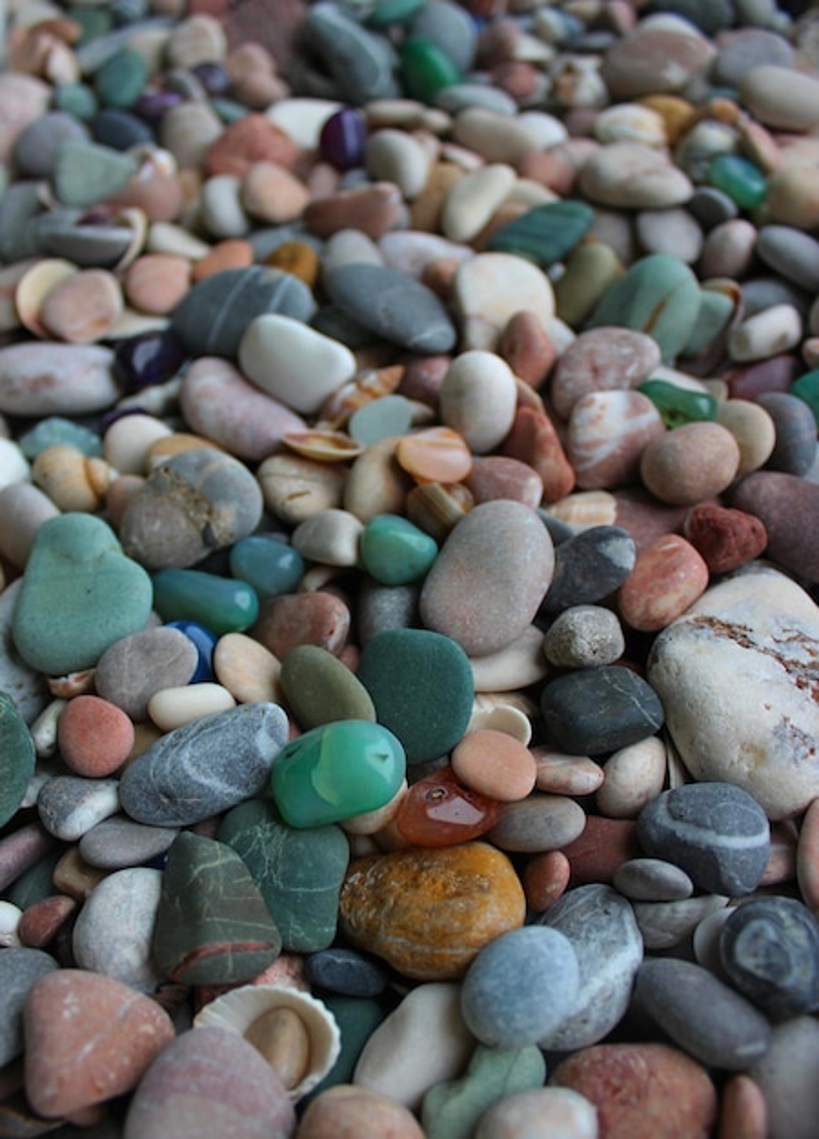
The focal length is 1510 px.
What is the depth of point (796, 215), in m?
0.466
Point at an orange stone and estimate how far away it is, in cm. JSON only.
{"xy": [430, 907], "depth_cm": 32.2}
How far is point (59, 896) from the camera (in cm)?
33.8
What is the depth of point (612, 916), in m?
0.325
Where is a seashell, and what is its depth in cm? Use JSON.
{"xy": [281, 1030], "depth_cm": 31.0}
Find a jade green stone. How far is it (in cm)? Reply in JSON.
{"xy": [77, 595], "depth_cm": 37.3}
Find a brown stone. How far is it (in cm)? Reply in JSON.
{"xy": [641, 1090], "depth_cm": 29.9}
